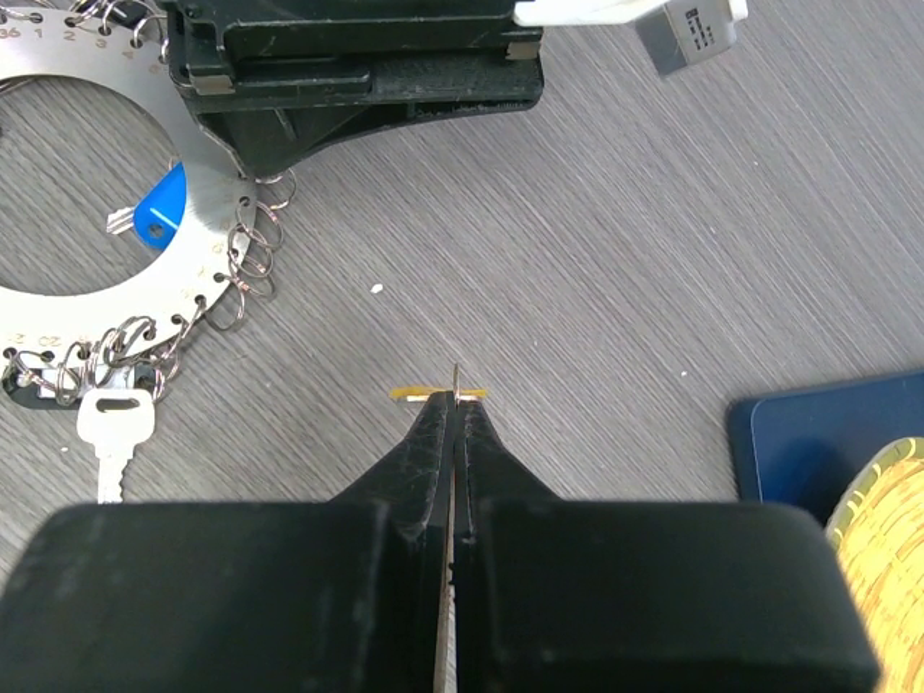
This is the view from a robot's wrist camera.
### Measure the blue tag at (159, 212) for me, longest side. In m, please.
0.035 m

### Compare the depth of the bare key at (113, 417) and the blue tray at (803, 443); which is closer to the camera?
The bare key

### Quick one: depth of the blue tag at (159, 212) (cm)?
22.4 cm

